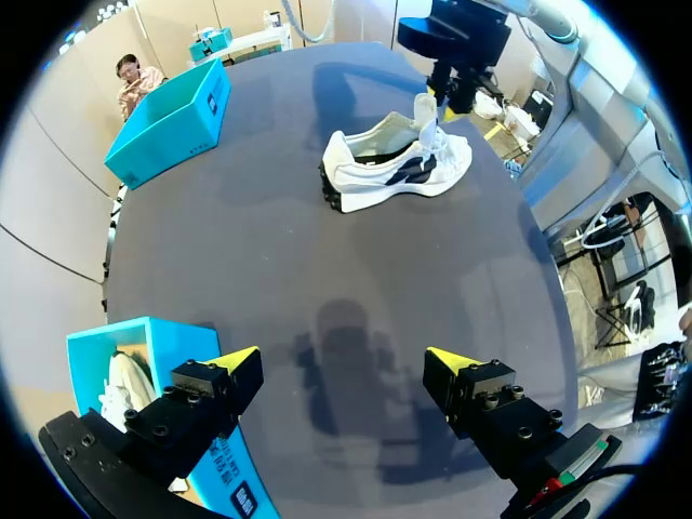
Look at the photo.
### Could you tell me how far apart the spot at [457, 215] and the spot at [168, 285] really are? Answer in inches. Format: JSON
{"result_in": 21}

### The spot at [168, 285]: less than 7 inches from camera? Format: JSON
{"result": false}

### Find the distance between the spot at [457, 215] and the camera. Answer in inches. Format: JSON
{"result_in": 14}

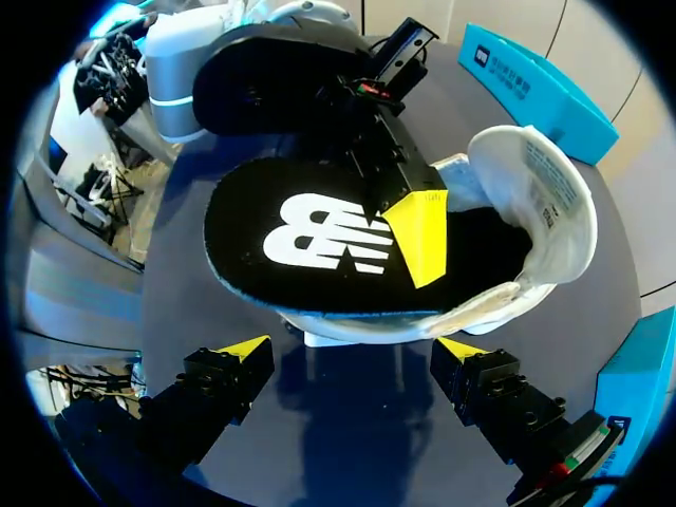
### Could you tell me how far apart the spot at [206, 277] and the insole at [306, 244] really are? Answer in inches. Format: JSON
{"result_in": 8}

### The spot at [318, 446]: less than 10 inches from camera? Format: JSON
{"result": true}

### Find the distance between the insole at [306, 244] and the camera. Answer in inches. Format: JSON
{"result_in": 3}

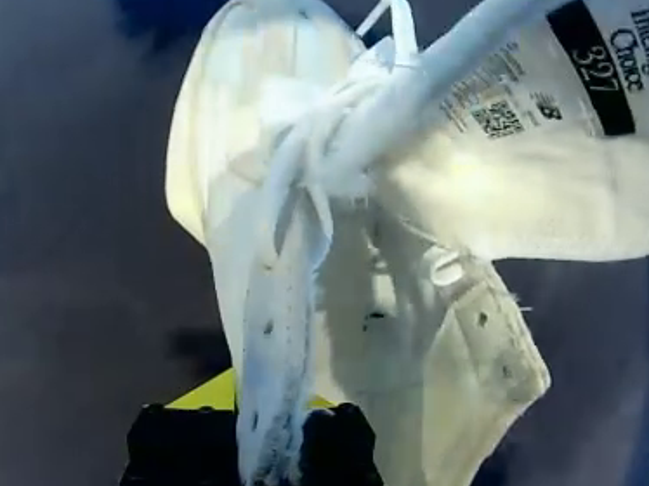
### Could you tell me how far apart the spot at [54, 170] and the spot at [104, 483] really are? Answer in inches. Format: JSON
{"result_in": 9}

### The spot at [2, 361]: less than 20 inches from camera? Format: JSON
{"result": true}

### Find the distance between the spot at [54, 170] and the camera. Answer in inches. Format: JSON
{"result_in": 8}

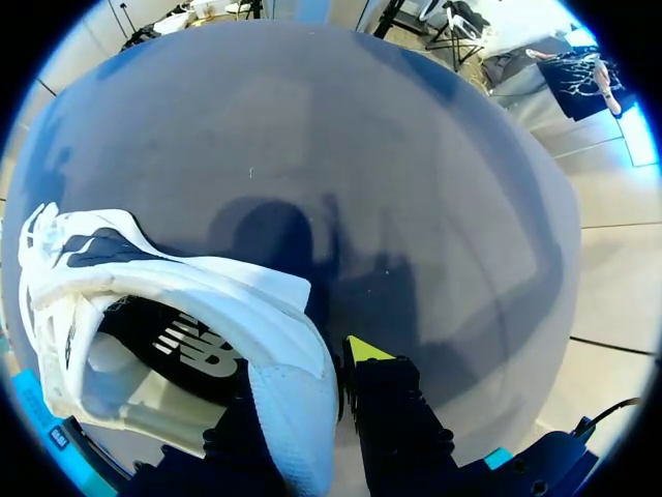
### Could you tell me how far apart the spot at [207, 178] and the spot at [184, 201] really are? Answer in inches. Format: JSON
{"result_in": 1}

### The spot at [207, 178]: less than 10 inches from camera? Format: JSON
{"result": true}

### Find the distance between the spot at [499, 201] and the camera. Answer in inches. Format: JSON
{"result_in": 7}

